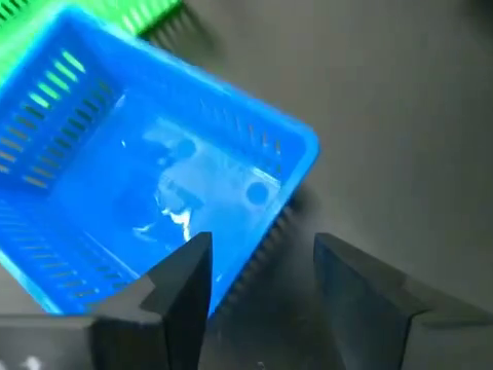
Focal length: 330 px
sideways move needed to align with the blue basket at (118, 155)? Roughly is fine.
Answer:
83 mm to the left
What's the forward offset of the blue basket at (118, 155) from the fingertips along the tool axis? Roughly is fine.
Answer:
approx. 105 mm
